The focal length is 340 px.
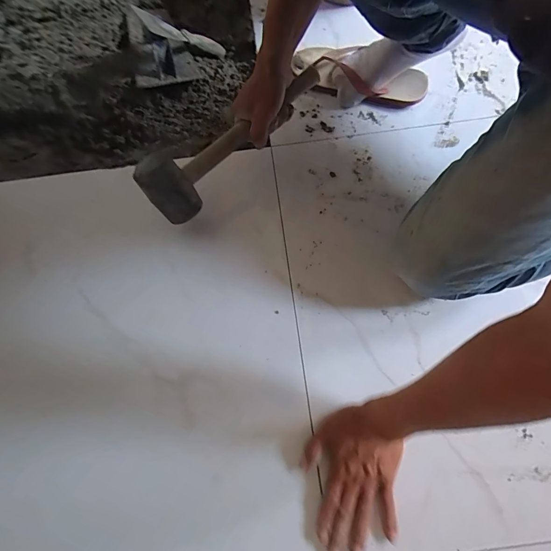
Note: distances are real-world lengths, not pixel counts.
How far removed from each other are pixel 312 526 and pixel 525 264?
0.383 m

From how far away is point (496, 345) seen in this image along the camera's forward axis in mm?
279

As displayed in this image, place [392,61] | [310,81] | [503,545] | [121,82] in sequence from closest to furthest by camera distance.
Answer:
[503,545] < [310,81] < [392,61] < [121,82]

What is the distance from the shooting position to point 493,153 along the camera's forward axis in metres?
0.374

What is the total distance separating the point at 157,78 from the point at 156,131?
0.292ft

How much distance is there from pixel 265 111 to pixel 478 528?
580mm

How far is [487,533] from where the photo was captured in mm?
391

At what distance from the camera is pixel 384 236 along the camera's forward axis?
0.519 metres

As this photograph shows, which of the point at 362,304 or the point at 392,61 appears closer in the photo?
the point at 362,304

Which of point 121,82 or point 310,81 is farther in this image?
point 121,82

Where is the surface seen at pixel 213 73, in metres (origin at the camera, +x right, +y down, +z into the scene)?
(-0.121, -0.394, 0.659)

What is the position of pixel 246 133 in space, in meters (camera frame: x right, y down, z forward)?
(-0.041, -0.203, 0.483)

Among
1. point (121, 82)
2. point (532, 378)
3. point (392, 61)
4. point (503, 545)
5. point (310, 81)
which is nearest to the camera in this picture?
point (532, 378)

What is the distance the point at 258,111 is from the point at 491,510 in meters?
0.578

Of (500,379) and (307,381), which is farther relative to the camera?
(307,381)

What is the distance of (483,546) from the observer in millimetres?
388

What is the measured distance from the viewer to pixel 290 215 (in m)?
0.540

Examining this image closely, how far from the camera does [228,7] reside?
2.395ft

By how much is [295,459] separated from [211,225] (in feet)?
1.237

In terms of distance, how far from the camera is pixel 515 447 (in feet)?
1.381

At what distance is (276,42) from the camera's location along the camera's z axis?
0.434 meters

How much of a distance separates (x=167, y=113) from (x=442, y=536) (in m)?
0.773

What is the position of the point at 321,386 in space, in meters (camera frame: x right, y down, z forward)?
(0.061, 0.148, 0.450)
